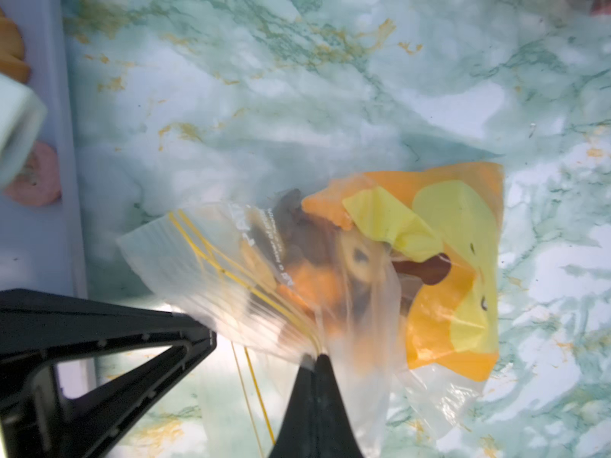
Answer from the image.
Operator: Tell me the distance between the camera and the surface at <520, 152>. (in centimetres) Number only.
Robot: 16.9
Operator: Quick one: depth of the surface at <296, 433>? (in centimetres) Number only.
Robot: 6.2
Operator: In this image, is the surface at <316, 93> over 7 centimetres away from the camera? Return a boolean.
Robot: true
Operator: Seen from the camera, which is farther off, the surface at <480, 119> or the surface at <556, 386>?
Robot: surface at <556, 386>
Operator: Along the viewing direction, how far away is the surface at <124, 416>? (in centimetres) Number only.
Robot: 10.6
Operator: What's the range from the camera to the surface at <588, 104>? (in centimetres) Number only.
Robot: 16.8
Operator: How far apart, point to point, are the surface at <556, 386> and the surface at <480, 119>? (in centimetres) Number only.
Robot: 22.7
